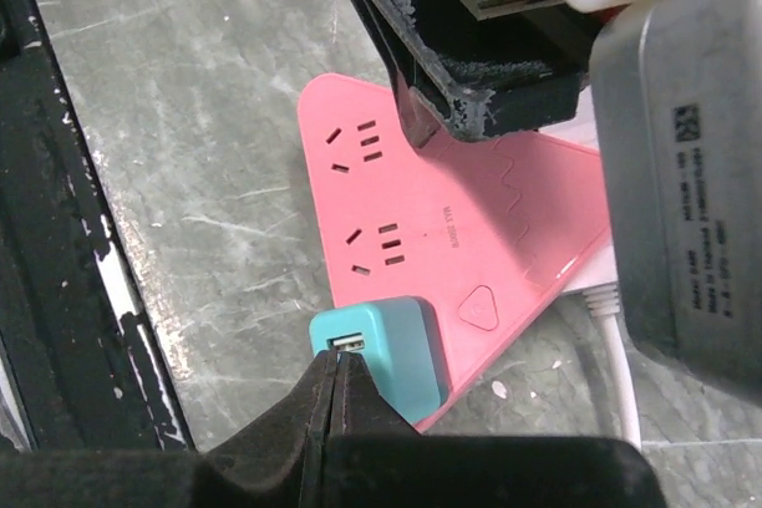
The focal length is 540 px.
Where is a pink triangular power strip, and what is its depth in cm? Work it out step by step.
Position in the image: (465, 227)
Opposite edges: (301, 93), (534, 316)
Size in pixels = sqrt((534 - 301)^2 + (316 - 93)^2) = 323 px
Real size: about 12.7 cm
Depth = focal length * real size / size in pixels = 540 * 12.7 / 323 = 21.2 cm
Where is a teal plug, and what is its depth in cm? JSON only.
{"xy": [385, 329], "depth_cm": 16.0}
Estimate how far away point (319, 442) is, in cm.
8.4
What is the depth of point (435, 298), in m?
0.20
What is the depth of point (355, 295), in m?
0.21
